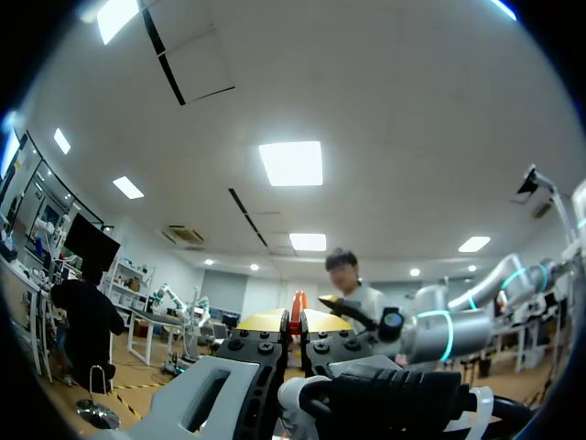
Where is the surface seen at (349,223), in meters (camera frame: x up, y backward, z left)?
(0.057, -2.905, -0.793)

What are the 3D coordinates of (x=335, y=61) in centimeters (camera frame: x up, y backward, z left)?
(119.2, -100.3, -27.5)

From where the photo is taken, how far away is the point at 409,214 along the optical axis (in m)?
2.55

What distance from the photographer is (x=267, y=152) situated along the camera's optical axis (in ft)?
5.88

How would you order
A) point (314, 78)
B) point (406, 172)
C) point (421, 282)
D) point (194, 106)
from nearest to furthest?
point (314, 78) < point (194, 106) < point (406, 172) < point (421, 282)

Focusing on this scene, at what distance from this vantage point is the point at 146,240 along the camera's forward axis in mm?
3944

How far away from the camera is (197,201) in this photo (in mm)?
2717

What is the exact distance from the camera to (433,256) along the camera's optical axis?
12.273 ft

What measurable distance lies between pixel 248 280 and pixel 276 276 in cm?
98.4

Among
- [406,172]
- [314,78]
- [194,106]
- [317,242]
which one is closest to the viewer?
[314,78]

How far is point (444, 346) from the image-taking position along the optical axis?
222 mm

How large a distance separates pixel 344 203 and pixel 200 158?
75.01 inches

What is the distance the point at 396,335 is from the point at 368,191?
2.18 meters

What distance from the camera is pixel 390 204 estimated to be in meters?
2.41

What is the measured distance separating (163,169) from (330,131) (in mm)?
2177

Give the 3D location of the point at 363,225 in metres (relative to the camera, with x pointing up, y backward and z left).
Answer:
(0.030, -2.909, -1.021)

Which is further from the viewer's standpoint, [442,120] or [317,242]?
[317,242]

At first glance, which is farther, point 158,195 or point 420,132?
point 158,195

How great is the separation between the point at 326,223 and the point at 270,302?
3.47m

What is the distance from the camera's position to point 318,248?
11.992 ft

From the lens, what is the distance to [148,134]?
1.57 meters

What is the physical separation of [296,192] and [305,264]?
2.34 m

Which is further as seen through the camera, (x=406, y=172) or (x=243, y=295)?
(x=243, y=295)
